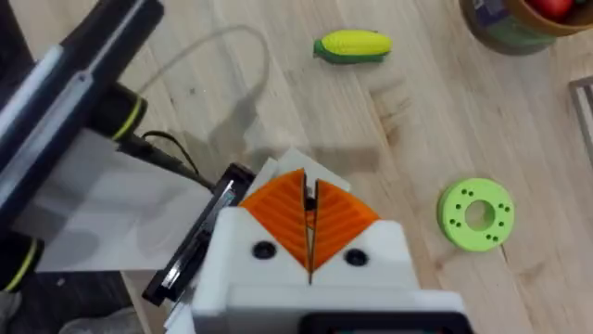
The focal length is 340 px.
Where along the depth axis is point (x=348, y=53), counting from the camera?
(A) 26.6 cm
(B) 54.6 cm
(C) 78.3 cm
(D) 38.1 cm
D

How far is point (x=47, y=251) from me, looking through this camera?
(A) 30.4 cm
(B) 8.9 cm
(C) 13.4 cm
(D) 20.1 cm
C

Tell me the distance between the camera and point (x=416, y=192).
(A) 26.9 cm
(B) 42.0 cm
(C) 102.4 cm
(D) 65.6 cm
B

Find the depth of point (x=132, y=293).
(A) 64.1 cm
(B) 39.9 cm
B

Is the separation between point (x=204, y=62) and the camera under 20 cm?
(A) Yes
(B) No
B

